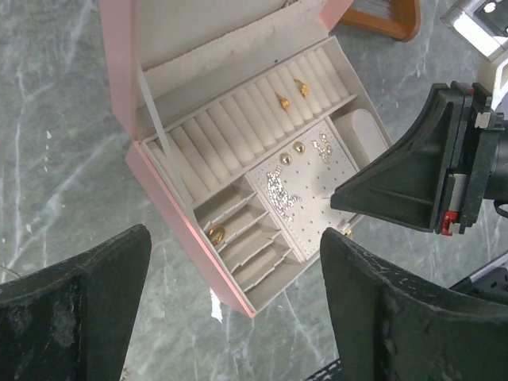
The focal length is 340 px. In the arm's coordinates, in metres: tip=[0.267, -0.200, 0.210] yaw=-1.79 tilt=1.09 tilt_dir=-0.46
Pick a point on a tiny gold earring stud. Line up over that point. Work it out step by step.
Tiny gold earring stud: pixel (304, 87)
Where the gripper would land: (152, 238)
Gap right in the picture: about 0.124 m
Gap up in the picture: about 0.147 m
Picture right, in the arm's axes = (cos(yaw), sin(yaw)) = (cos(-1.79), sin(-1.79)) = (-0.217, -0.976)
Picture up, in the arm's axes = (-sin(yaw), cos(yaw)) = (0.976, -0.217)
Move = gap right * picture right + gap up * picture up = 0.124 * (-0.217, -0.976) + 0.147 * (0.976, -0.217) = (0.117, -0.153) m
New position = tip + move = (0.267, -0.200) + (0.117, -0.153) = (0.384, -0.353) m
Length of the move = sqrt(0.117^2 + (-0.153)^2) = 0.193 m
Lined up before moving (within 0.02 m)? 0.193 >= 0.02, so no
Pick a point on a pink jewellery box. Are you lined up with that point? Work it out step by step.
Pink jewellery box: pixel (245, 113)
Where the gripper would land: (152, 238)
Gap right in the picture: about 0.064 m
Gap up in the picture: about 0.113 m
Picture right, in the arm's axes = (cos(yaw), sin(yaw)) = (cos(-1.79), sin(-1.79)) = (-0.217, -0.976)
Picture up, in the arm's axes = (-sin(yaw), cos(yaw)) = (0.976, -0.217)
Move = gap right * picture right + gap up * picture up = 0.064 * (-0.217, -0.976) + 0.113 * (0.976, -0.217) = (0.096, -0.087) m
New position = tip + move = (0.267, -0.200) + (0.096, -0.087) = (0.363, -0.287) m
Length of the move = sqrt(0.096^2 + (-0.087)^2) = 0.130 m
Lined up (within 0.02 m)? 0.130 >= 0.02, so no
